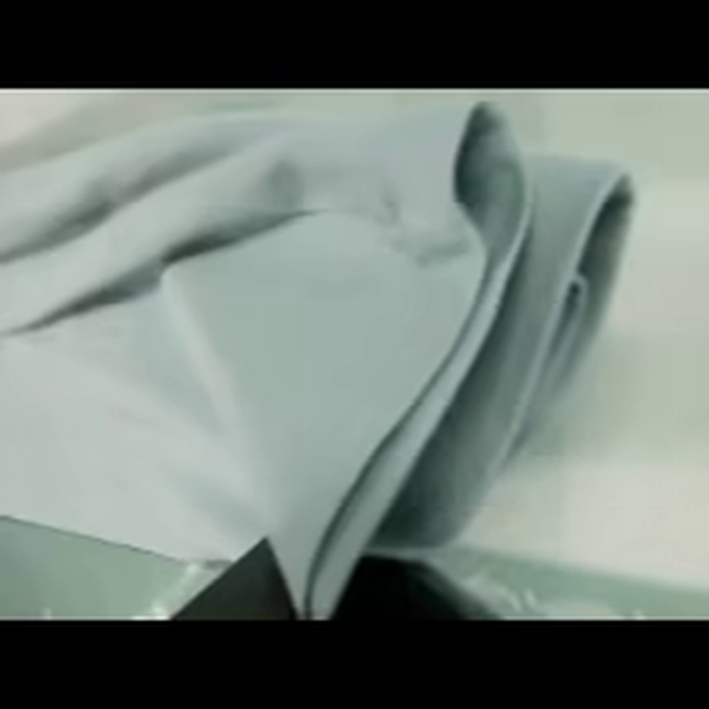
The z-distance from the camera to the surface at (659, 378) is 20.5 cm.
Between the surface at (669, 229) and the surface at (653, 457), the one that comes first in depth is the surface at (669, 229).
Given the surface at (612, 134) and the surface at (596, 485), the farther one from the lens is the surface at (596, 485).
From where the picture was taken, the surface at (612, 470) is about 22.8 cm away.
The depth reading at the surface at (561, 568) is 25.2 cm.
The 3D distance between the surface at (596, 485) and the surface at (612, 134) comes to 10.8 cm.
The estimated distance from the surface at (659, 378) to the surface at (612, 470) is 3.6 cm.
